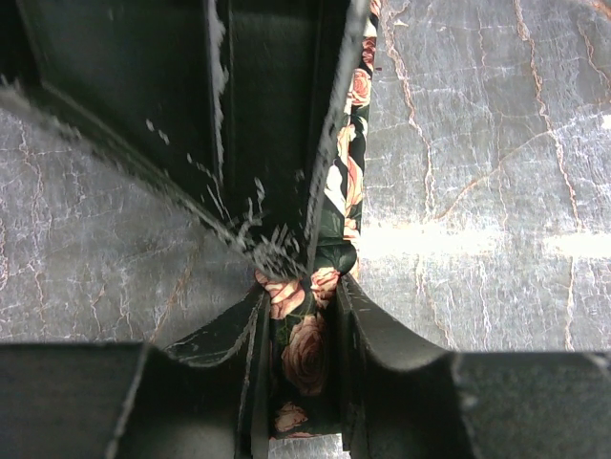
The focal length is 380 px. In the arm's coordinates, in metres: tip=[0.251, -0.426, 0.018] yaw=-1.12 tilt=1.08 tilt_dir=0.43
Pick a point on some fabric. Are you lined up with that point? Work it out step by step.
Fabric: at (304, 396)
Where the gripper would land if lowered vertically: (306, 277)
Offset right in the picture ≈ -0.001 m
Offset up in the picture ≈ -0.039 m
Picture right, in the arm's axes = (cos(yaw), sin(yaw)) = (cos(-1.12), sin(-1.12)) = (0.436, -0.900)
Picture up, in the arm's axes = (-sin(yaw), cos(yaw)) = (0.900, 0.436)
Move = offset right × picture right + offset up × picture up = -0.001 × (0.436, -0.900) + (-0.039) × (0.900, 0.436) = (-0.036, -0.016) m
New position = tip + move = (0.251, -0.426) + (-0.036, -0.016) = (0.215, -0.442) m
Length of the move = √((-0.036)² + (-0.016)²) = 0.039 m
Lined up (within 0.02 m)? 0.039 ≥ 0.02, so no
